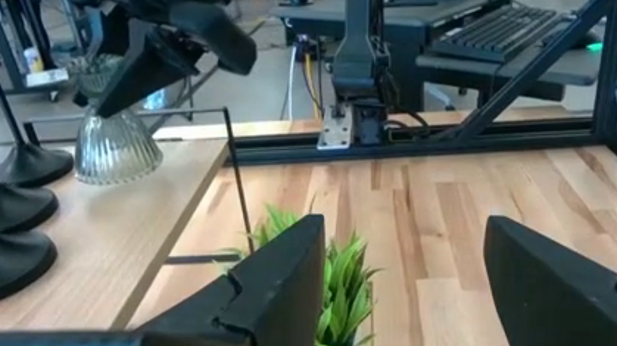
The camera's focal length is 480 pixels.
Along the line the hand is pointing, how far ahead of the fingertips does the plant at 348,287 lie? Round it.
18 centimetres
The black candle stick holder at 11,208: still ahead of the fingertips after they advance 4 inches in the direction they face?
yes
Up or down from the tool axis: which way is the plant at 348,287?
down
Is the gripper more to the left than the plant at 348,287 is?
no
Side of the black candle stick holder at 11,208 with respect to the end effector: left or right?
left
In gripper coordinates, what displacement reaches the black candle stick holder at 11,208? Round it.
left 27 centimetres, then down 10 centimetres, then forward 21 centimetres
